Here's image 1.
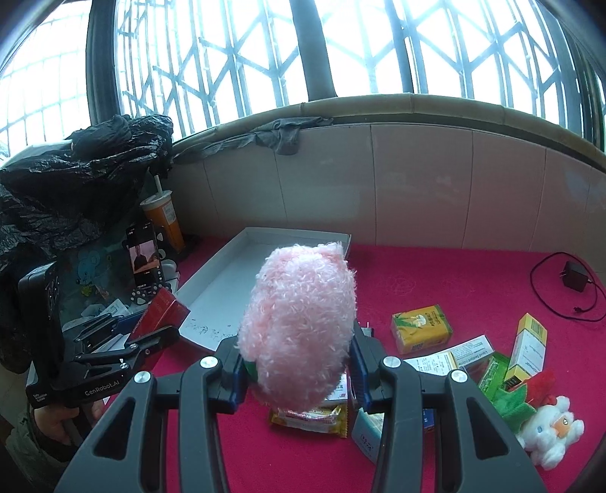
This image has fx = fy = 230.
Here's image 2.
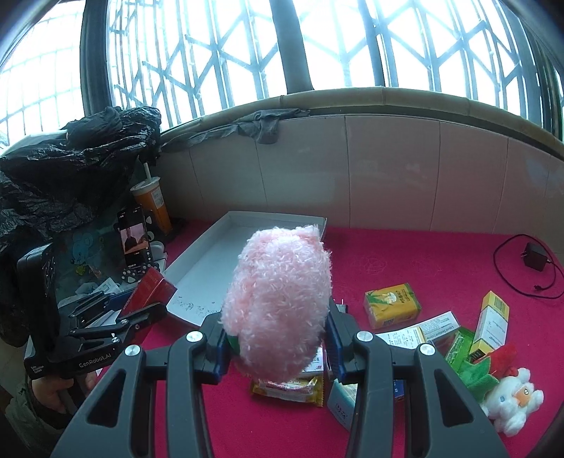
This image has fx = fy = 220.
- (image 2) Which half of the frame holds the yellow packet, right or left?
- right
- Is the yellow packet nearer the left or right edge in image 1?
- right
